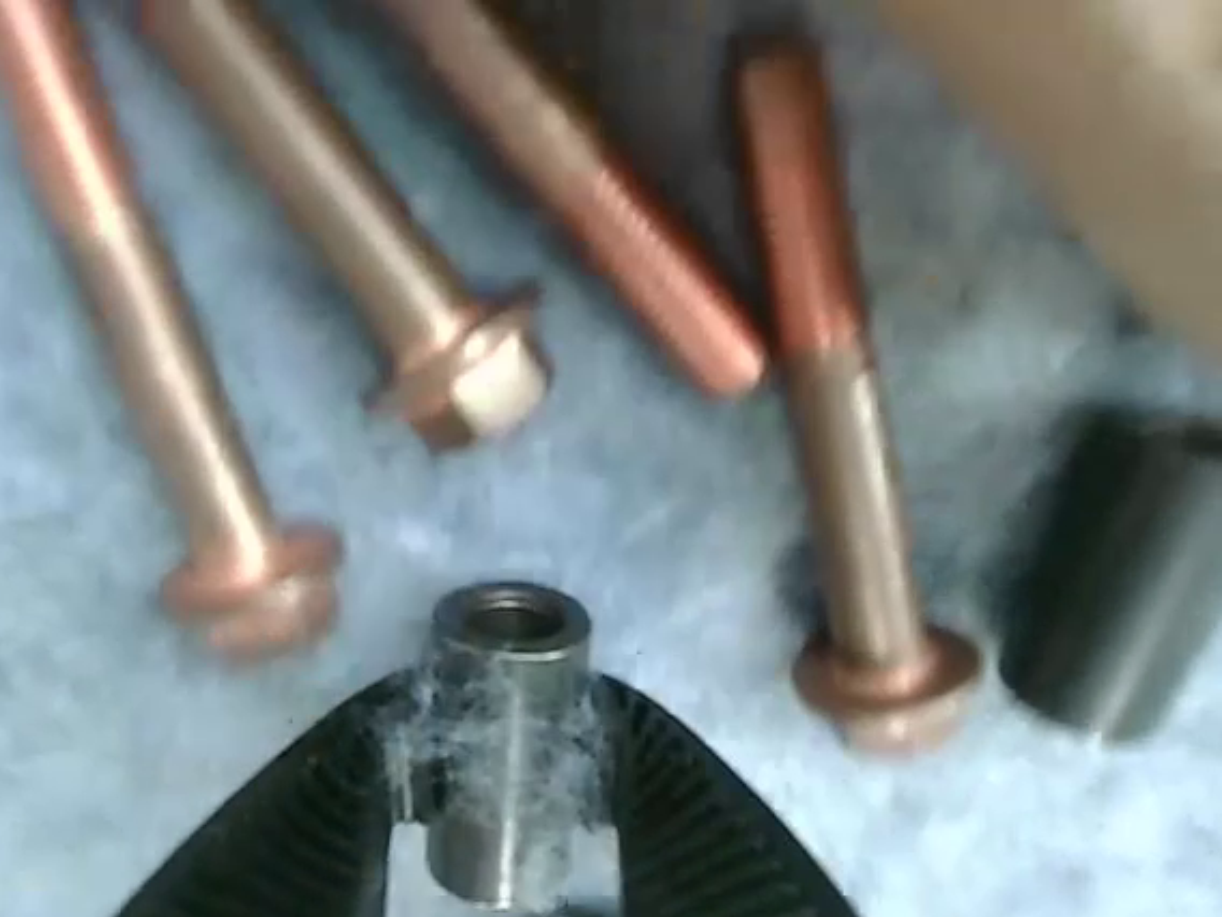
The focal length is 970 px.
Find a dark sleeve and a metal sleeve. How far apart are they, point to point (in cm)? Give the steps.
Dark sleeve: pixel (1117, 571), depth ≈ 9.9 cm
Metal sleeve: pixel (506, 644), depth ≈ 10.0 cm
Offset across the image ≈ 6.2 cm
Depth offset = 10.0 - 9.9 = 0.1 cm
Total distance = √(offset across the image² + depth offset²) = √(6.2² + 0.1²) = 6.2 cm
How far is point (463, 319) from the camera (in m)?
0.09
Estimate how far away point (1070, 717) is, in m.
0.10
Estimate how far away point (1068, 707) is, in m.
0.10
